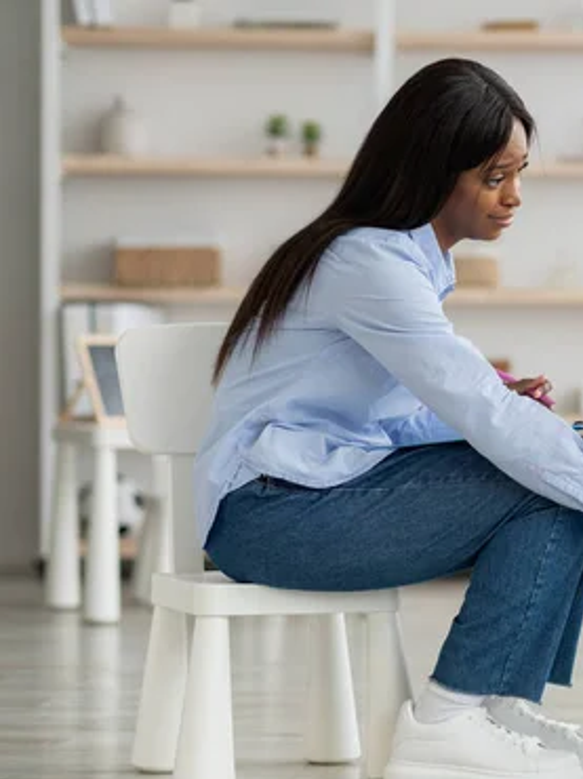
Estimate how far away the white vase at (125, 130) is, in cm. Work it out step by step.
Edge pixels: (121, 96), (121, 156)
Physical span: about 16.9 cm
Span in pixels = 156 - 96 = 60 px
Focal length: about 3730 px
Distance = focal length * physical span / span in pixels = 3730 * 16.9 / 60 = 1050.6 cm
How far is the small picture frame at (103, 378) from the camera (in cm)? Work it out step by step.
Edge pixels: (95, 334), (105, 421)
Physical span: about 20.4 cm
Span in pixels = sqrt((105 - 95)^2 + (421 - 334)^2) = 88 px
Distance = focal length * physical span / span in pixels = 3730 * 20.4 / 88 = 864.7 cm
